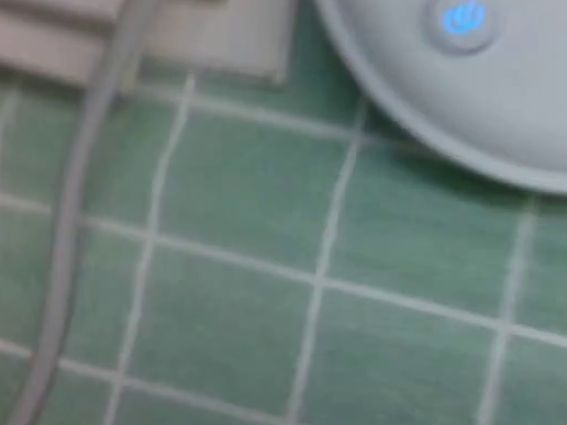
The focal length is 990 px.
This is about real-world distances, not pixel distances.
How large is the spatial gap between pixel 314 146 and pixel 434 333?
57 mm

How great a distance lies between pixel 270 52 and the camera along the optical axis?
25.9cm

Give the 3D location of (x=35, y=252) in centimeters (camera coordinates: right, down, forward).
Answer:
(-6.5, 1.0, 28.1)

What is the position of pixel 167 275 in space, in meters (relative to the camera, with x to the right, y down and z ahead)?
(-0.030, 0.016, 0.270)

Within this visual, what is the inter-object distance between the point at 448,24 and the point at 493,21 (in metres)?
0.010

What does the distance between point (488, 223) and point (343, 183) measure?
39 mm

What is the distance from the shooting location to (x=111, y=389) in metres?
0.274

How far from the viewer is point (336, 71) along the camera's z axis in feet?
0.846

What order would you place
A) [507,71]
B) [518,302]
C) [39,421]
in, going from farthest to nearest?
[39,421] → [518,302] → [507,71]

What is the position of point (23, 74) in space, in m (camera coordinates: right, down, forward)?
(-0.069, -0.038, 0.284)

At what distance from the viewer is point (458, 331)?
0.812 feet

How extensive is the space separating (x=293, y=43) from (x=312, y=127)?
2.3 centimetres

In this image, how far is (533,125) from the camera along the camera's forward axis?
0.215 meters

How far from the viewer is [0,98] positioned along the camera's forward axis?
28.6 centimetres

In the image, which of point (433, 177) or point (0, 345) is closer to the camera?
point (433, 177)

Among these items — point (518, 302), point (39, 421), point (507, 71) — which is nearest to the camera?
point (507, 71)

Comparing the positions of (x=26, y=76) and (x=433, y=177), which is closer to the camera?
(x=433, y=177)

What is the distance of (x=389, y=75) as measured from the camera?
0.226 meters

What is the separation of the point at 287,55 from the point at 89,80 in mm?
50

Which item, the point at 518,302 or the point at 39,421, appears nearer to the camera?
the point at 518,302

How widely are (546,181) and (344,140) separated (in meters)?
0.060

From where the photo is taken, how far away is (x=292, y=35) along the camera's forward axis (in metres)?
0.261

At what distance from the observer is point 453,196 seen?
24.8 cm
